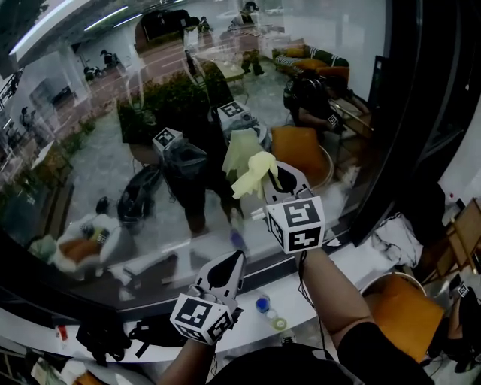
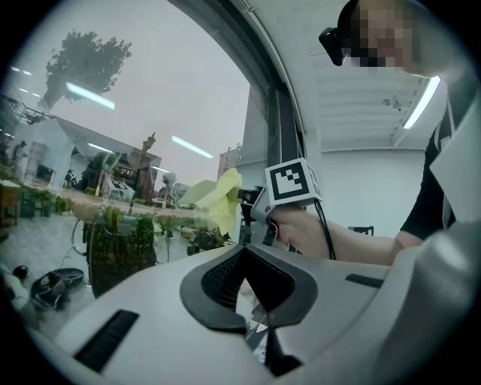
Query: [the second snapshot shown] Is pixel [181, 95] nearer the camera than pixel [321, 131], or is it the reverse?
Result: Pixel [181, 95]
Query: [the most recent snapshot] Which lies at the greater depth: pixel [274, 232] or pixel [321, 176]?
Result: Pixel [321, 176]
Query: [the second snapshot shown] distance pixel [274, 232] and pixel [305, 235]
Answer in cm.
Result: Approx. 5.1 cm
